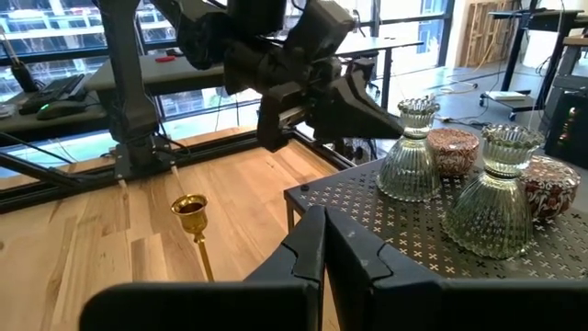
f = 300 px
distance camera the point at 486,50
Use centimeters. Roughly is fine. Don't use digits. five hundred twenty centimetres
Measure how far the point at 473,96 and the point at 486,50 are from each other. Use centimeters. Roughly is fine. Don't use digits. two hundred five centimetres
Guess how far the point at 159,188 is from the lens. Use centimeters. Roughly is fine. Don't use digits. sixty-two centimetres
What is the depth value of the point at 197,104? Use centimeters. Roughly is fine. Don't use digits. three hundred sixty-two centimetres
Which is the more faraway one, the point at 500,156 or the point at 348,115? the point at 348,115
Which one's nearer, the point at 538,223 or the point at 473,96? the point at 538,223
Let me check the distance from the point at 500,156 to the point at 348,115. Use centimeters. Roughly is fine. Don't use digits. twelve centimetres
